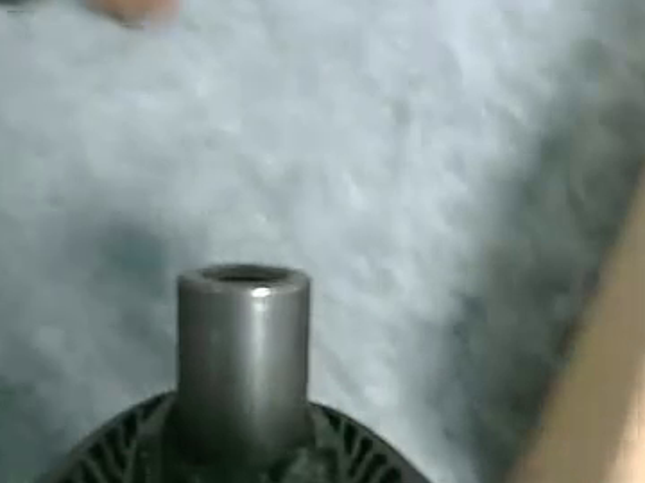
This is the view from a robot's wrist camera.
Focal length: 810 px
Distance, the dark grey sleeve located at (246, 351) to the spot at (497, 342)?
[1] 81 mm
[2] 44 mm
1
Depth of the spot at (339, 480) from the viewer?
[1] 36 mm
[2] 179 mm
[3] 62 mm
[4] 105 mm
4
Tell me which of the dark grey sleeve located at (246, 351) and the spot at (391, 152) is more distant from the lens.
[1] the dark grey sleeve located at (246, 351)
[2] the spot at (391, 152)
2
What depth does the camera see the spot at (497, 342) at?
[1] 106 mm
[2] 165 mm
2
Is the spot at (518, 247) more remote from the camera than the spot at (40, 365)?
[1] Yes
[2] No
1
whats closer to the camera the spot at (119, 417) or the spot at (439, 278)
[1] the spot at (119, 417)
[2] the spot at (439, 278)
1
